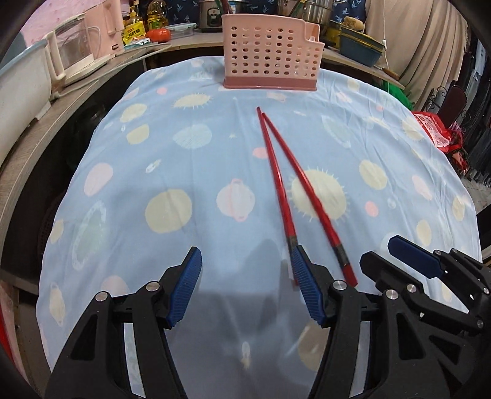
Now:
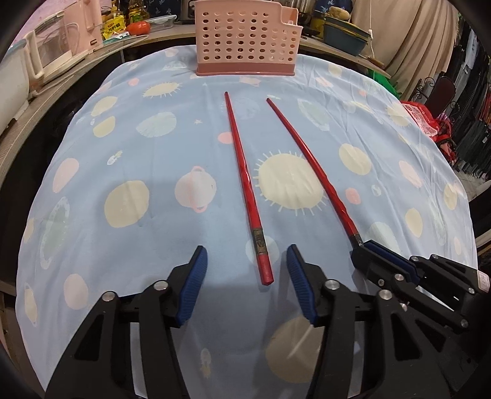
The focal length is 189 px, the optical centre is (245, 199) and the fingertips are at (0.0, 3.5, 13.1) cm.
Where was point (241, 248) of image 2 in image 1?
[277, 254]
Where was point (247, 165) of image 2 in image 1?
[282, 179]
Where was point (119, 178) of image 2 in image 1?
[159, 186]
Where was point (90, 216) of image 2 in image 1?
[130, 221]
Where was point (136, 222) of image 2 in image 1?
[180, 228]
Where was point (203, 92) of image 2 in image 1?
[234, 106]
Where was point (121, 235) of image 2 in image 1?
[165, 240]
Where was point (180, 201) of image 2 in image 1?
[222, 211]
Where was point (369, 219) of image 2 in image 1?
[384, 230]
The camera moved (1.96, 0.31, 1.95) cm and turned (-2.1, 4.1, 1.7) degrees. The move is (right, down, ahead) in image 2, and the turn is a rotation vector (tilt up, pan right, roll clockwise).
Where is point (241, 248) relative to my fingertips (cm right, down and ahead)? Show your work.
In image 1: (277, 254)
Lens distortion: too large to triangulate
Estimated depth ~ 12.8 cm
Right of the camera = (x - centre x) * depth / focal length = (241 - 245) * 12.8 / 189 = -0.3 cm
Down from the camera = (y - centre y) * depth / focal length = (248 - 199) * 12.8 / 189 = 3.3 cm
From the fingertips = (right, down, depth) - fingertips = (-0.3, 3.3, 12.8) - (0.0, 3.5, 13.1) = (-0.3, -0.2, -0.3) cm
Between the fingers? yes
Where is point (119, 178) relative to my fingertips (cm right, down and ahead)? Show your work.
In image 1: (159, 186)
Lens distortion: too large to triangulate
Estimated depth ~ 14.8 cm
Right of the camera ~ -11.9 cm
Down from the camera ~ -1.9 cm
From the fingertips = (right, down, depth) - fingertips = (-11.9, -1.9, 14.8) - (0.0, 3.5, 13.1) = (-11.9, -5.4, 1.7) cm
Between the fingers? no
